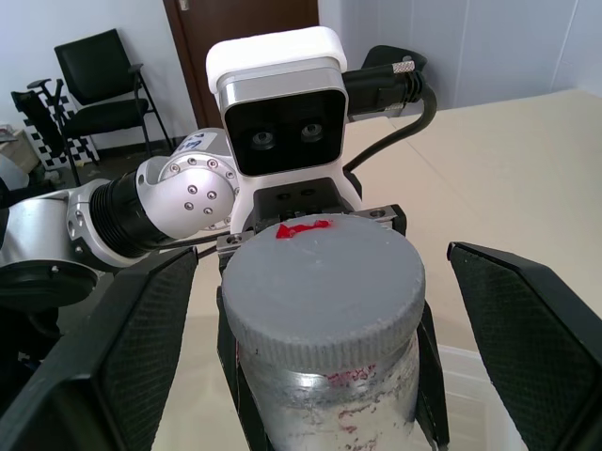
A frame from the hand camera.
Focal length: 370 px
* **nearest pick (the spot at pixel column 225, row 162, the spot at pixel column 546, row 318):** the spot at pixel column 546, row 318
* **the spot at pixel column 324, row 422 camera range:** 0.080 metres
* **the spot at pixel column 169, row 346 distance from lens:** 0.077 metres
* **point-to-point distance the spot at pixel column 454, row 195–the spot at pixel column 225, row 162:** 0.355 metres
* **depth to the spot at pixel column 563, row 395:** 0.061 metres
